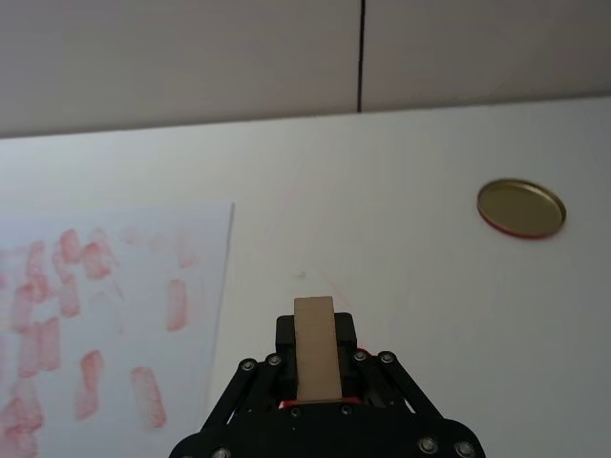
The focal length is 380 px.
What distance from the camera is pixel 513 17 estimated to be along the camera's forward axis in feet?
1.120

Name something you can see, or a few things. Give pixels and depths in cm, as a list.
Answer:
- stamp (315, 350): 15.4 cm
- round gold lid (520, 206): 30.7 cm

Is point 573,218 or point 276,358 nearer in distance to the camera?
point 276,358

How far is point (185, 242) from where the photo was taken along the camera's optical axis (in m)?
0.306

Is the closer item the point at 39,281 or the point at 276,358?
the point at 276,358

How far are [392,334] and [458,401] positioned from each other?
0.053 metres

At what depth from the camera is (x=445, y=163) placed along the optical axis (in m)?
0.348

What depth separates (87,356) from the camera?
24.9cm

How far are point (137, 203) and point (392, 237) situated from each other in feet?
0.738

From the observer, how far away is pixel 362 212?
0.317m

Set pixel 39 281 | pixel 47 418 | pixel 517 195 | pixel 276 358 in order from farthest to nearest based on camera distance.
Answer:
1. pixel 517 195
2. pixel 39 281
3. pixel 47 418
4. pixel 276 358

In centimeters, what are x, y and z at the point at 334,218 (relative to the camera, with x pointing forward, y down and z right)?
(31.4, -0.9, 2.5)

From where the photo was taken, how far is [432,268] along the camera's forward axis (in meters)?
0.279

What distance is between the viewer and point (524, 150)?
1.163 feet

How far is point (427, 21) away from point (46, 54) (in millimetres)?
361

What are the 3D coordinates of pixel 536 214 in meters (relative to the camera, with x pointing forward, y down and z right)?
(0.301, -0.012, 0.186)

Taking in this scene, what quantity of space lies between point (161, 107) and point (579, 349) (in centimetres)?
42.0

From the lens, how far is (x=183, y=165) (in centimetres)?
36.5
